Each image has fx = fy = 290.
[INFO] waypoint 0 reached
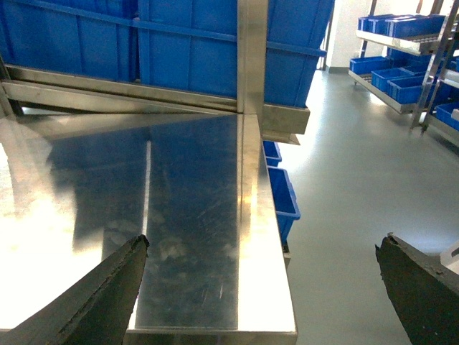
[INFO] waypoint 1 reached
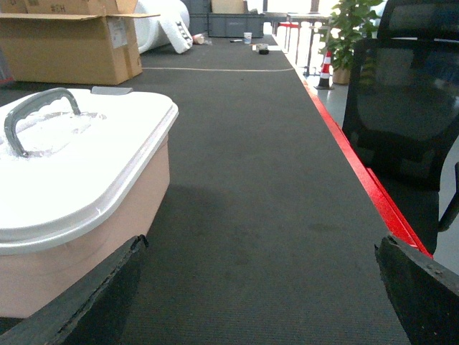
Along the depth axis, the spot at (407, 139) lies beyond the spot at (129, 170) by ninety centimetres.
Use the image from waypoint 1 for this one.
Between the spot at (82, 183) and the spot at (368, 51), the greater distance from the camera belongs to the spot at (368, 51).
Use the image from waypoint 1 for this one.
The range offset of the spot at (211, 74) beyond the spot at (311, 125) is fifty-four centimetres.
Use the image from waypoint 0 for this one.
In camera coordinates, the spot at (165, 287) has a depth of twenty-seven centimetres.
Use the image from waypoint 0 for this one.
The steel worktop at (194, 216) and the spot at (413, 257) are thirty-one centimetres apart.
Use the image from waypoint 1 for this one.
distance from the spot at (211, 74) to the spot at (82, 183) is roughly one hundred twenty centimetres
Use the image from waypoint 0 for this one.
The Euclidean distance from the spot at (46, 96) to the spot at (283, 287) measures seventy-four centimetres.
